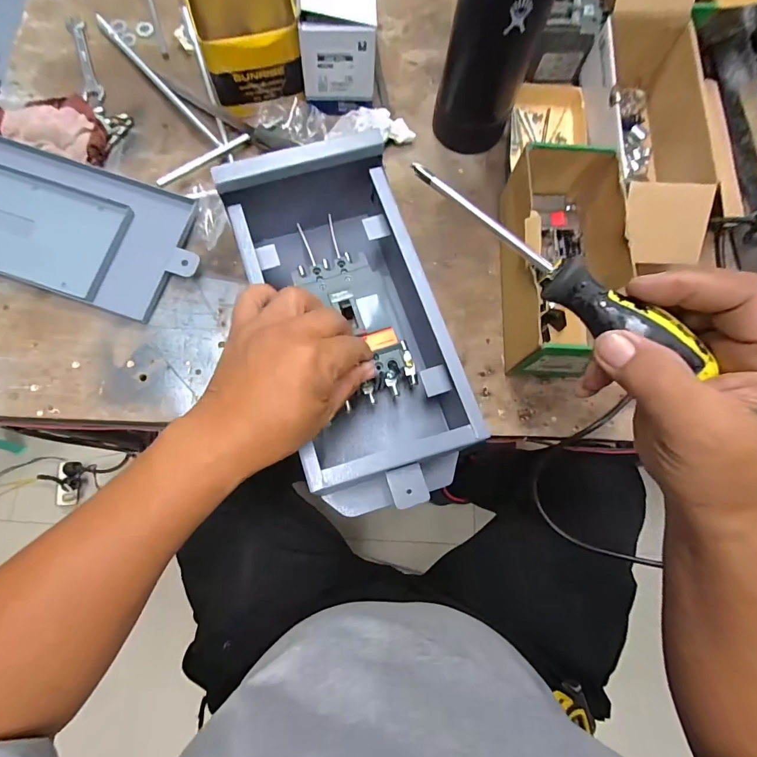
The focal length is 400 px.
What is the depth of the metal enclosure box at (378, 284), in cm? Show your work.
Endpoints: (302, 145), (413, 507)
Physical size: about 37.3 cm
Size in the image = sqrt((413 - 302)^2 + (507 - 145)^2) = 379 px
Depth = focal length * physical size / size in the image = 400 * 37.3 / 379 = 39.4 cm
